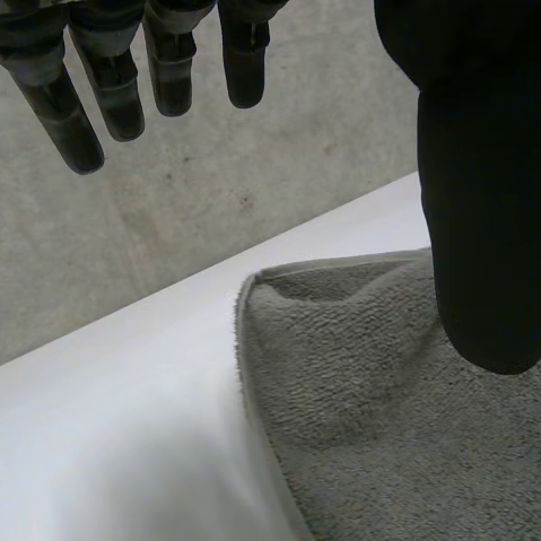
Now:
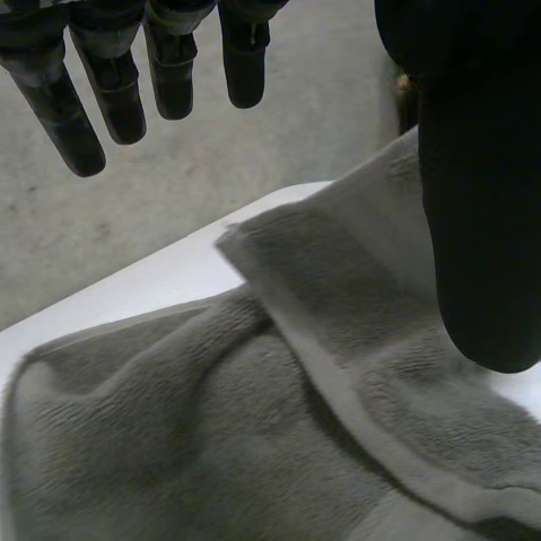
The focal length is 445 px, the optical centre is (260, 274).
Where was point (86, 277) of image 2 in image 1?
[228, 248]
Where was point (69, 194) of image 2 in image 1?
[218, 166]
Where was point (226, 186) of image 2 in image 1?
[362, 166]
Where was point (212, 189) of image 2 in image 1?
[349, 168]
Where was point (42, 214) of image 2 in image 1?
[194, 184]
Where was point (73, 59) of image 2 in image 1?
hidden
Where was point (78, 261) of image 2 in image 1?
[222, 232]
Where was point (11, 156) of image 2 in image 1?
[171, 127]
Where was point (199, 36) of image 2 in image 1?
[344, 11]
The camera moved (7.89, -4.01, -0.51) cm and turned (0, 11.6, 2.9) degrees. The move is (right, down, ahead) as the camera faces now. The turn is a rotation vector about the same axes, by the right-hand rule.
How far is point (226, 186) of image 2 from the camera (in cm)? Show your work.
Match in image 1: (362, 166)
Lens distortion: small
Without the rotation = (362, 166) rotated by (0, -11.6, -2.9) degrees = (265, 166)
Disparity in x = 265 - 226 = 39 px
Pixels from centre = 265 - 260 = 5 px
Depth = (focal length * move right - pixels from centre * move ahead) / disparity = (445 * 7.89 - 5 * (-0.51)) / 39 = (3511.05 - (-2.55)) / 39 = 3513.6 / 39 = 90.1 cm
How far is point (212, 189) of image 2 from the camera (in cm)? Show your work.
Match in image 1: (349, 168)
Lens distortion: small
Without the rotation = (349, 168) rotated by (0, -11.6, -2.9) degrees = (252, 168)
Disparity in x = 252 - 212 = 40 px
Pixels from centre = 252 - 260 = -8 px
Depth = (focal length * move right - pixels from centre * move ahead) / disparity = (445 * 7.89 - (-8) * (-0.51)) / 40 = (3511.05 - 4.08) / 40 = 3506.97 / 40 = 87.7 cm
